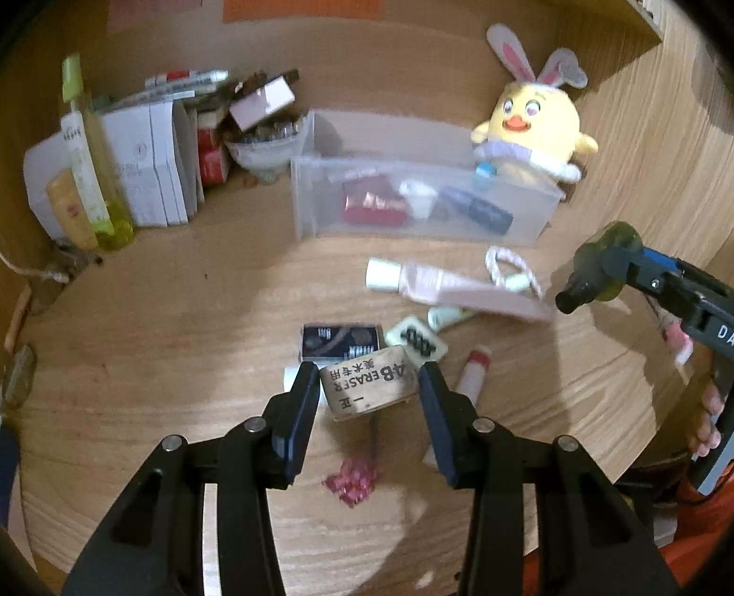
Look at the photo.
* **viewer distance to the point at (445, 238) (meters):** 0.270
* **front-most of the point at (600, 165), the point at (169, 181):** point at (169, 181)
* **viewer distance to the point at (230, 332) (meters):** 0.182
* **camera depth of the point at (286, 209) (meters):** 0.280
